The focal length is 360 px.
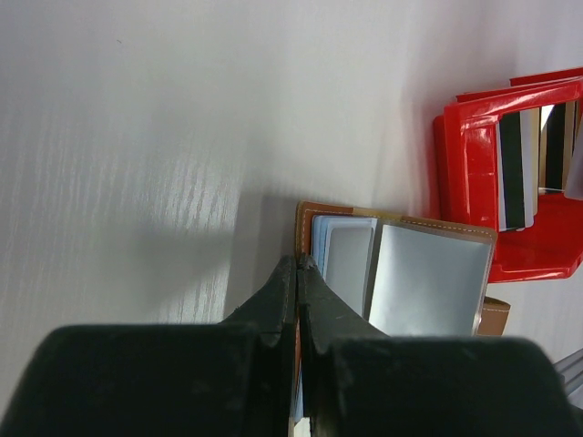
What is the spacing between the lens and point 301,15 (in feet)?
0.54

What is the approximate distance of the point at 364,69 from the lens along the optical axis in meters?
0.20

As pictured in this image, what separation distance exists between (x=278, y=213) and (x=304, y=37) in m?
0.08

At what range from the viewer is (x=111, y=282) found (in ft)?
0.42

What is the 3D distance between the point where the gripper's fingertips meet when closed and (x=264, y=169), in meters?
0.05

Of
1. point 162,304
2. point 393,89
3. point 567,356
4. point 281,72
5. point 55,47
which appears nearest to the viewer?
point 55,47

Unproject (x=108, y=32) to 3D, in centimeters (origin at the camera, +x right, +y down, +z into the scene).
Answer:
(-6.3, -6.3, 11.8)

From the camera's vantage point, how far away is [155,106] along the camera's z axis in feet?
0.43

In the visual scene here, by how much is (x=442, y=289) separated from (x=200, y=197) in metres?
0.13

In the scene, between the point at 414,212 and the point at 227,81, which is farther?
the point at 414,212

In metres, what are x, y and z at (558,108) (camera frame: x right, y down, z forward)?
(0.191, -0.080, 0.255)

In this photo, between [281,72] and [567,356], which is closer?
[281,72]

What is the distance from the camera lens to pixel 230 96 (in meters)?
0.15

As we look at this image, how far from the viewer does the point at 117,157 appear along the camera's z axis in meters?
0.12

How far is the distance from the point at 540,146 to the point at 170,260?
0.27 m

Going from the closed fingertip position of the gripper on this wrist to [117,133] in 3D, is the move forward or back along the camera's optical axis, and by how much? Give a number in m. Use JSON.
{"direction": "back", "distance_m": 0.025}

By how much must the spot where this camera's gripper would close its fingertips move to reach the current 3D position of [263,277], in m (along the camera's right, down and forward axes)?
(-0.016, 0.009, 0.021)

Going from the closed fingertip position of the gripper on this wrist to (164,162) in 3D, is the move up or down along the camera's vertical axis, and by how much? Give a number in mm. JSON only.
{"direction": "up", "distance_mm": 41}

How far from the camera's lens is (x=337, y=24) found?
0.587ft

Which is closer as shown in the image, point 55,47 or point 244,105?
point 55,47

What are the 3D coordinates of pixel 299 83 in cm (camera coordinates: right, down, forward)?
(0.1, -6.5, 16.9)

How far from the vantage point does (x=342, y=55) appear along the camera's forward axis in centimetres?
18.4

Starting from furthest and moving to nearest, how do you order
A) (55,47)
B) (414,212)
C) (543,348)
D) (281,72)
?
(543,348)
(414,212)
(281,72)
(55,47)

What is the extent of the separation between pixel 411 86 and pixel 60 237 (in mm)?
204

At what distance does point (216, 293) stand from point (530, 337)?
0.44m

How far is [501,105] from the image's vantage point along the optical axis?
0.21 meters

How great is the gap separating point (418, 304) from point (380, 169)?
80mm
